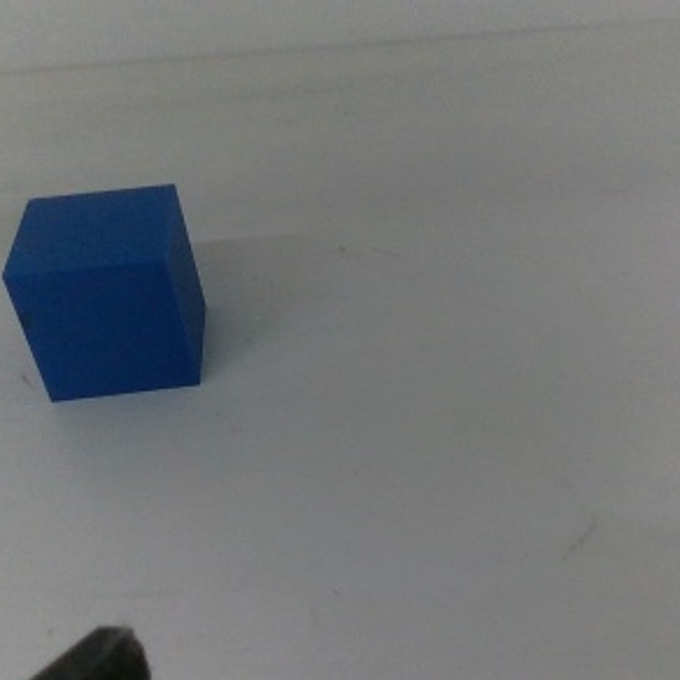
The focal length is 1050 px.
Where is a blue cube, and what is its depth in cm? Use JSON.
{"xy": [98, 275], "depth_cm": 33.7}
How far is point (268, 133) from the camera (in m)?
0.519
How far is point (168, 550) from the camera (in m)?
0.310
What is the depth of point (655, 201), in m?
0.447
